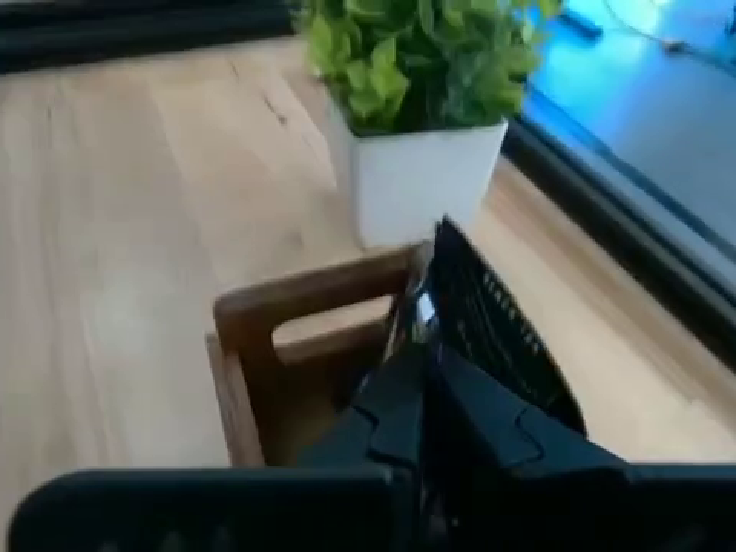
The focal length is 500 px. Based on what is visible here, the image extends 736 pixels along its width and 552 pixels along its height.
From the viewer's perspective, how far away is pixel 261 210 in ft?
0.868

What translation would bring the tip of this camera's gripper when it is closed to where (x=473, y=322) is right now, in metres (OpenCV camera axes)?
(0.010, -0.008, 0.003)

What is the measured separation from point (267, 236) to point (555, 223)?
154 mm

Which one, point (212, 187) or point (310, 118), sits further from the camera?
point (310, 118)

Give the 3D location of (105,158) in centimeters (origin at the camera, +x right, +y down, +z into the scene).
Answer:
(-15.1, -6.7, 28.8)

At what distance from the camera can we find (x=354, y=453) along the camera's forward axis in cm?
6.1

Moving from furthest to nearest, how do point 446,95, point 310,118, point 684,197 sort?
point 684,197, point 310,118, point 446,95

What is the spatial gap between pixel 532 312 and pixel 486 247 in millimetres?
44

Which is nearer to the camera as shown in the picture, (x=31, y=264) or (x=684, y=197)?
(x=31, y=264)

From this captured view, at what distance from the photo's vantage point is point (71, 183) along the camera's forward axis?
0.895 ft

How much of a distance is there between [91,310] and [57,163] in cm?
11.8

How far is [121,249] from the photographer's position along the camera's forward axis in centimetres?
24.1

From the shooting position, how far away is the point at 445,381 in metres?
0.084

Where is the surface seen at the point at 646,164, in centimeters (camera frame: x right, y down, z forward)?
(107.2, -42.8, 187.7)

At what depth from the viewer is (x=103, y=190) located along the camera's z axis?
10.60 inches

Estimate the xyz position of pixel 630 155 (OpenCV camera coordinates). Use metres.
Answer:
(1.030, -0.471, 1.912)

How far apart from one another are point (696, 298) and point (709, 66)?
2977 mm

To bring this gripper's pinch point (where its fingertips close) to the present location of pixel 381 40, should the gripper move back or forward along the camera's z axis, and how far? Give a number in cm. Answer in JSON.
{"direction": "forward", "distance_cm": 5.2}

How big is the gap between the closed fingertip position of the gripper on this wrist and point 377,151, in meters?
0.111

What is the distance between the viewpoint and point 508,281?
0.239 m

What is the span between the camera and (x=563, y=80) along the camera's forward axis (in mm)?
2306

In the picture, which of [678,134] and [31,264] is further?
[678,134]

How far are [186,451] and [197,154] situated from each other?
183mm

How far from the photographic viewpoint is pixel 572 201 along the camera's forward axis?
0.269m

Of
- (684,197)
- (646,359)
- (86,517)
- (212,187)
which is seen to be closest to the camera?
(86,517)

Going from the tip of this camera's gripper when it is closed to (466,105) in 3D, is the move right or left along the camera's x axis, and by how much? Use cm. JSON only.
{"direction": "right", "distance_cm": 2.4}

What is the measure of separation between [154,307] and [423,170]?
0.431ft
